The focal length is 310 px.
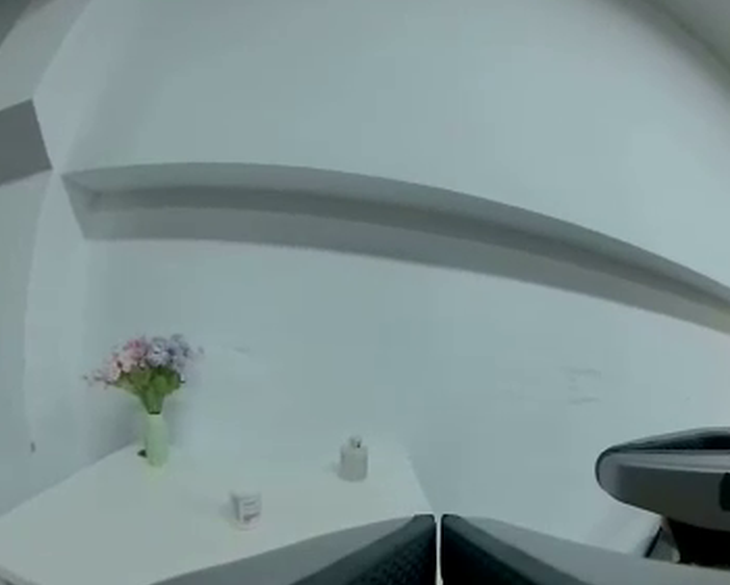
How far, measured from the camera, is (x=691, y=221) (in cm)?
77.9

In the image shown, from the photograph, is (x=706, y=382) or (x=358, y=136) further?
(x=706, y=382)

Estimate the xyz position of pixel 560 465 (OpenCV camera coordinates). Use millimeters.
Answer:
(637, 561, 802)

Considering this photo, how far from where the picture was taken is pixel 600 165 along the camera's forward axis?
78.4 centimetres

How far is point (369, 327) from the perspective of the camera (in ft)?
2.81

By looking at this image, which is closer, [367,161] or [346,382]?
[367,161]

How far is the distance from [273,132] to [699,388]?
182.6 centimetres

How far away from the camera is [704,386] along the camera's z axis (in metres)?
0.85

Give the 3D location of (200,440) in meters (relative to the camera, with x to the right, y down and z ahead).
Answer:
(-0.476, 0.389, 0.796)

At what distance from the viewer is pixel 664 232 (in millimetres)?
764

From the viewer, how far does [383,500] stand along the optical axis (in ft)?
1.88

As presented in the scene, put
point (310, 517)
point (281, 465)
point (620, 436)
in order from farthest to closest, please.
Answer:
point (620, 436) > point (281, 465) > point (310, 517)

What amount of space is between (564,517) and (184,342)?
1.31 meters

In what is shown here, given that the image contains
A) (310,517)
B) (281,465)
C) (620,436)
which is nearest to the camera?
(310,517)

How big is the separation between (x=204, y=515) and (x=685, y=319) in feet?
5.59

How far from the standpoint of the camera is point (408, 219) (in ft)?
2.97

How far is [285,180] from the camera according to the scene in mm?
825

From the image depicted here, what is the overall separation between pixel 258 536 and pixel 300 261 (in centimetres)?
65.8

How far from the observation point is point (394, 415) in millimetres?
822

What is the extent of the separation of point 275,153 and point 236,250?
0.935 feet

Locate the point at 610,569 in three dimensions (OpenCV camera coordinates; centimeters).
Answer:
(5.6, 6.4, 4.1)

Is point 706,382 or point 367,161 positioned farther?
point 706,382

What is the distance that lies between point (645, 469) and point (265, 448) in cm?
88.8
